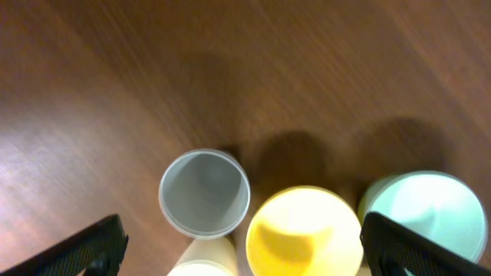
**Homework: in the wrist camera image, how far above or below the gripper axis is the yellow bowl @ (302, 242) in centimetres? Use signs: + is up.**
-17

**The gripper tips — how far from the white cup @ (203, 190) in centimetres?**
21

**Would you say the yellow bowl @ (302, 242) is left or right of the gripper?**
right

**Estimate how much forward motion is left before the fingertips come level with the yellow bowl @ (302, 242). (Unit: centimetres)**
15

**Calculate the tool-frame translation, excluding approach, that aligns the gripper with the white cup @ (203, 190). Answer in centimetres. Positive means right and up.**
-5, -12

